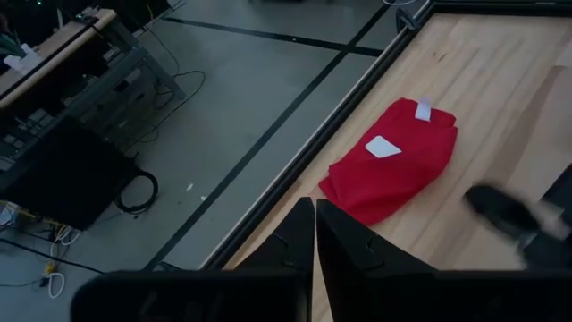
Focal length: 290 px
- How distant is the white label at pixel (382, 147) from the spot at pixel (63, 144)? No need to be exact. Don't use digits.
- seven feet
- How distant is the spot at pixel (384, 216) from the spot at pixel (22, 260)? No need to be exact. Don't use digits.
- nine feet
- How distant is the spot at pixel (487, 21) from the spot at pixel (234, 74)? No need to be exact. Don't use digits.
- seven feet
